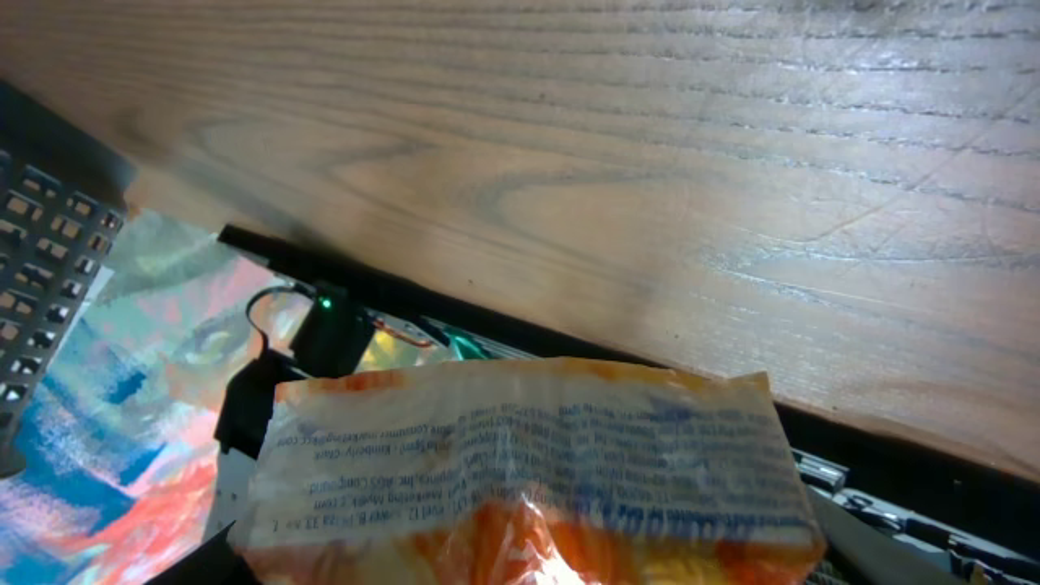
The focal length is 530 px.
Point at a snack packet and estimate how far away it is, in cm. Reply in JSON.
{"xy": [550, 470], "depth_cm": 6.4}
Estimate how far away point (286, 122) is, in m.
0.221
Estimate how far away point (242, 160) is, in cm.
30.5
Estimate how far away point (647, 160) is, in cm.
13.6
